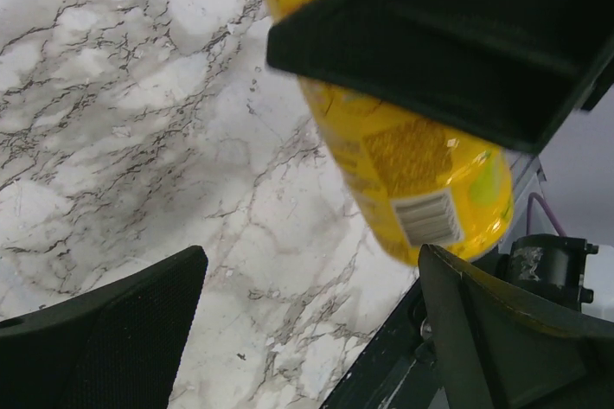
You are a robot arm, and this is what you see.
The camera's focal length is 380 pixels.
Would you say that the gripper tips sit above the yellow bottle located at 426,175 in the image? no
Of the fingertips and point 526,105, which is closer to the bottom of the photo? the fingertips
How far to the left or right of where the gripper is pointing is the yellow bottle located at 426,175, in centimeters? 4.1 cm right
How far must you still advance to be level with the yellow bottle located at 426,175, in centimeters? 1.0 cm
